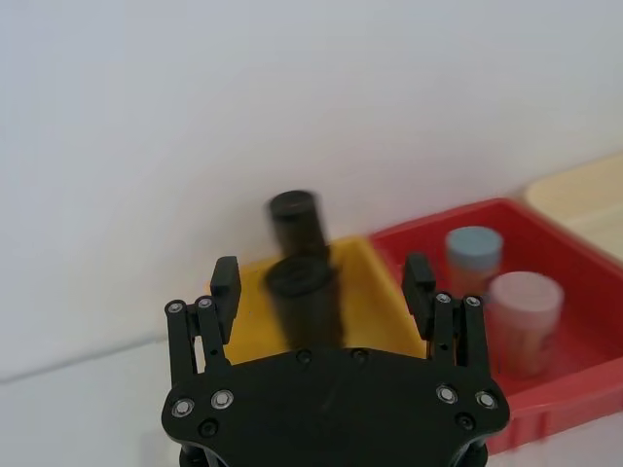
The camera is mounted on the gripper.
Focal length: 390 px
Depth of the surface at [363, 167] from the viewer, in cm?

44.3 centimeters.

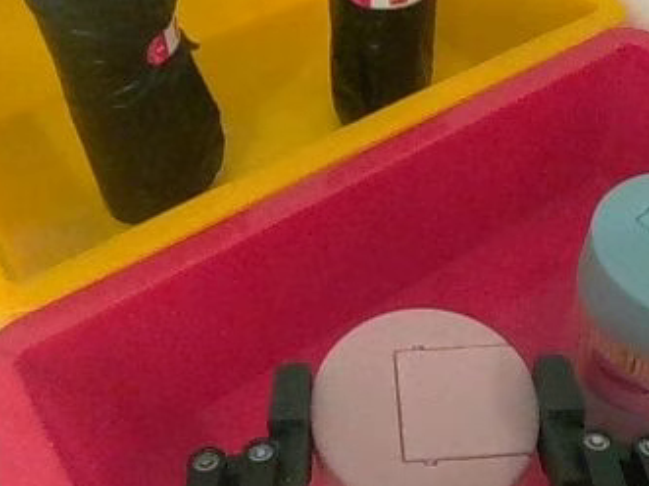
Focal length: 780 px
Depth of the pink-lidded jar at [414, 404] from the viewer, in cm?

15.9 centimeters.

